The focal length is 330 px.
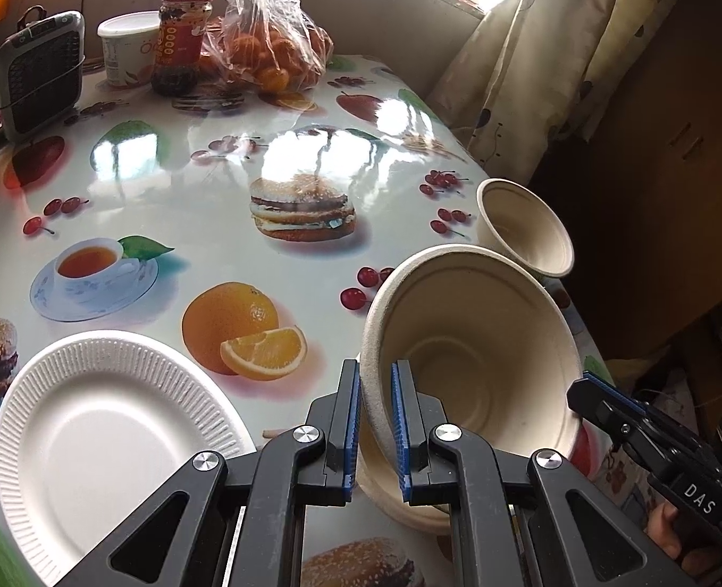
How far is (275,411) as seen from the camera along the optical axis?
0.180m

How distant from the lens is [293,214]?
0.264 meters

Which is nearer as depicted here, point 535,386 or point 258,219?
point 535,386

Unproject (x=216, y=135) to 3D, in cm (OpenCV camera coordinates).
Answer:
(-15.0, -16.1, 28.3)

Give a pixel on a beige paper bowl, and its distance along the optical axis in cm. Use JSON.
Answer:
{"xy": [475, 350], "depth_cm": 18.3}

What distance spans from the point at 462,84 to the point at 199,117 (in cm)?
61.1

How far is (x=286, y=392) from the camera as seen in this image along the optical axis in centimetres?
18.9

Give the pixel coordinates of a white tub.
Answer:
(126,50)

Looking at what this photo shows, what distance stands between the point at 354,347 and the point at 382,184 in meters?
0.188

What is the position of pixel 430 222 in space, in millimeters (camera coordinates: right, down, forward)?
(71, -73, 324)

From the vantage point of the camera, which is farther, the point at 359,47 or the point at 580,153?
the point at 580,153

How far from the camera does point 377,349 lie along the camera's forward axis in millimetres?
118

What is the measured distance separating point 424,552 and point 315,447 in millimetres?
159

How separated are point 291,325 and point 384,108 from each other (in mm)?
376

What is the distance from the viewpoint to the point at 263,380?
18.8 centimetres

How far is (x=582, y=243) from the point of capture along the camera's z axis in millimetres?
824

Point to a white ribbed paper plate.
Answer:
[105,441]

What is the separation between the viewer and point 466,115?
2.227 ft

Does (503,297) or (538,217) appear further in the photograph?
(538,217)

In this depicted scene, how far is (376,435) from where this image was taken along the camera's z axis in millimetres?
108

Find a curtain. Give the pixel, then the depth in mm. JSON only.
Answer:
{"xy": [530, 52], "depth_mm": 405}

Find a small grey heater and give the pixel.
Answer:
(39, 74)

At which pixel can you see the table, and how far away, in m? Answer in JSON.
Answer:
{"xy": [190, 180], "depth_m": 0.243}
